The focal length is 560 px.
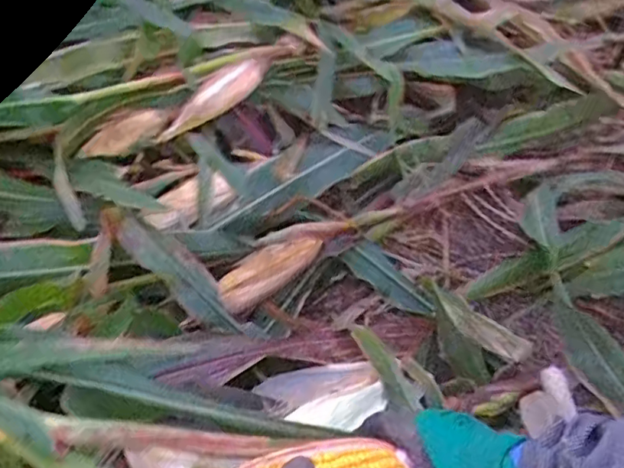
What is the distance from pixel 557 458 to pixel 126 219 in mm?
538

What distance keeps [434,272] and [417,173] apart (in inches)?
6.06

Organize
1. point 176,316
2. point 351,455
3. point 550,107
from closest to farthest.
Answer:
point 351,455 < point 176,316 < point 550,107

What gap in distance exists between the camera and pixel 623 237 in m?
0.846

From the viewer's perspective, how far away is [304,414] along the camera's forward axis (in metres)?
0.555

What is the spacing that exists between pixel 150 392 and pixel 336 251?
399 millimetres

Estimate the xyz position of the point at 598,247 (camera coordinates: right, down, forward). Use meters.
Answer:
(0.445, 0.021, 0.876)

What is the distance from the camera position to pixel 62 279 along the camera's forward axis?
72.4 centimetres

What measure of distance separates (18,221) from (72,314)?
9.34 inches

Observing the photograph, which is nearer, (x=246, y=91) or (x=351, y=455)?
(x=351, y=455)

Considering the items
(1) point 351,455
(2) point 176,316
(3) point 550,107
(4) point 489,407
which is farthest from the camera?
(3) point 550,107

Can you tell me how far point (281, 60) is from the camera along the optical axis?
0.904 m

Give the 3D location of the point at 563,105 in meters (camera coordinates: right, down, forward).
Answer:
(0.461, -0.235, 1.035)

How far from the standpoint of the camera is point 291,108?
916mm

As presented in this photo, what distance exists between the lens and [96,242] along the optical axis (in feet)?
2.356

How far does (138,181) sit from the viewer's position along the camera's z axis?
0.836 meters

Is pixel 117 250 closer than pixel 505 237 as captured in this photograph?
Yes

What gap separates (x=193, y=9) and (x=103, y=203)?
477mm

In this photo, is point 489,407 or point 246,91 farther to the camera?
point 246,91

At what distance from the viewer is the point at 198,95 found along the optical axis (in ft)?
2.902

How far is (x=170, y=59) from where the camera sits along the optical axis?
90.6 centimetres

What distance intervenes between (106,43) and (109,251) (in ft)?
1.185

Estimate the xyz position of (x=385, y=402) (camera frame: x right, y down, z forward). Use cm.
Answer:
(7.6, 17.6, 58.9)
